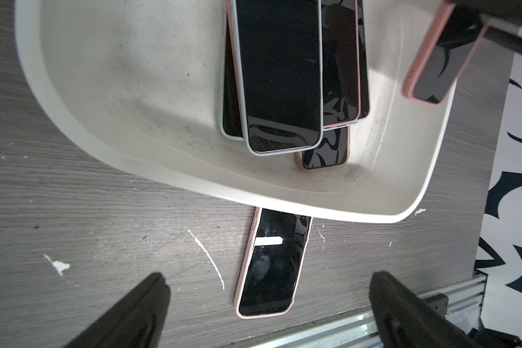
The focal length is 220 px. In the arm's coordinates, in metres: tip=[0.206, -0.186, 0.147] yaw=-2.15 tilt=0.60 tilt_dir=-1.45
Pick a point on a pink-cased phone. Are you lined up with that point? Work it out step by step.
Pink-cased phone: at (258, 217)
Going straight down, the gripper lands at: (200, 206)
Gap right in the image ≈ 0.061 m
Gap up in the image ≈ -0.019 m
Image right, in the arm's axes = (cos(yaw), sin(yaw)) = (cos(-2.15), sin(-2.15)) = (-0.547, -0.837)
Image up, in the arm's axes = (-sin(yaw), cos(yaw)) = (0.837, -0.547)
Move = gap right · image right + gap up · image up = 0.061 · (-0.547, -0.837) + (-0.019) · (0.837, -0.547) = (-0.049, -0.041) m
New position = tip + move = (0.206, -0.186) + (-0.049, -0.041) = (0.157, -0.227) m
Distance to move = √((-0.049)² + (-0.041)²) = 0.064 m
Lined up (within 0.02 m)? 0.064 ≥ 0.02, so no
